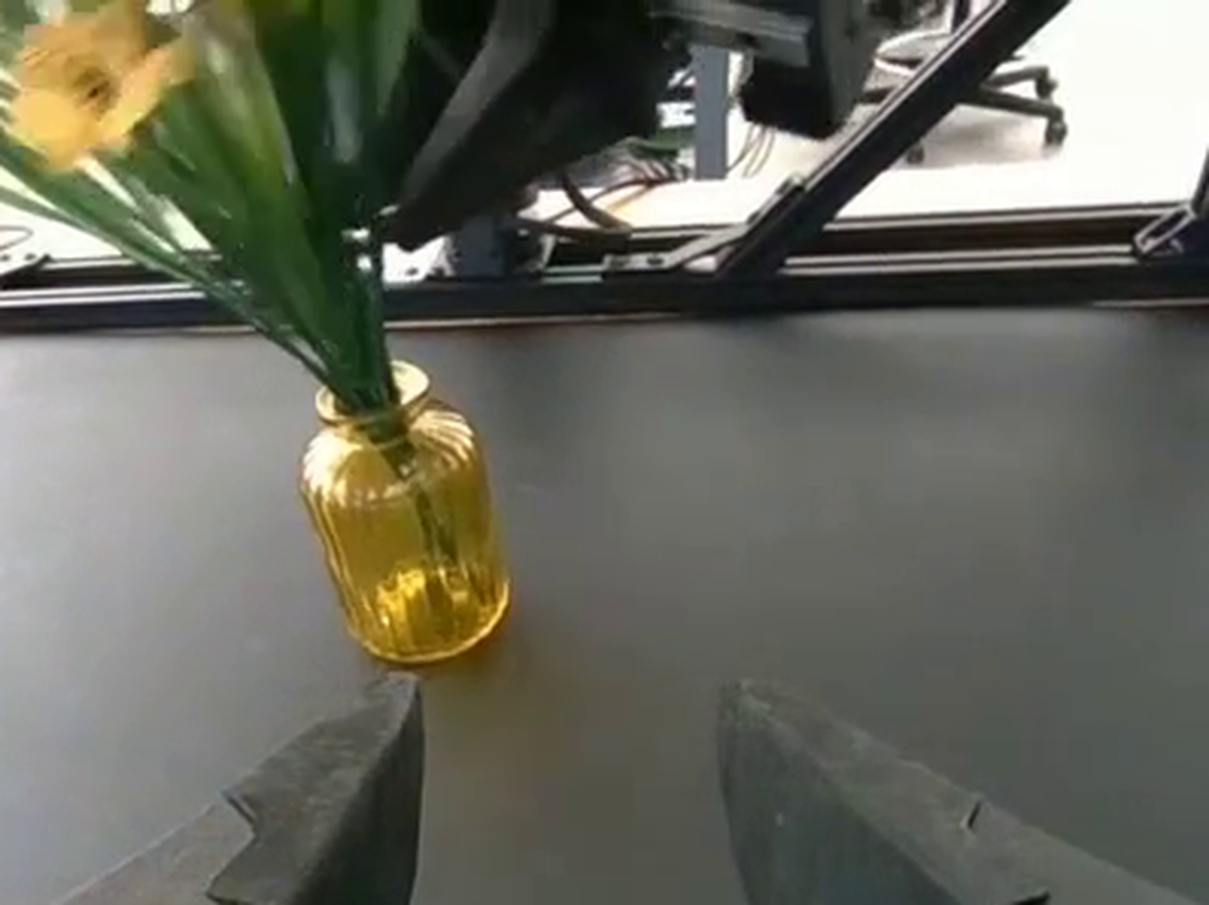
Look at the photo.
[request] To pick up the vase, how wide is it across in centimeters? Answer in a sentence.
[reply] The real-world width of the vase is close to 5.7 centimeters.
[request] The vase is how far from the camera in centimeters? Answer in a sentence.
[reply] From the lens, the vase is about 30.4 centimeters away.
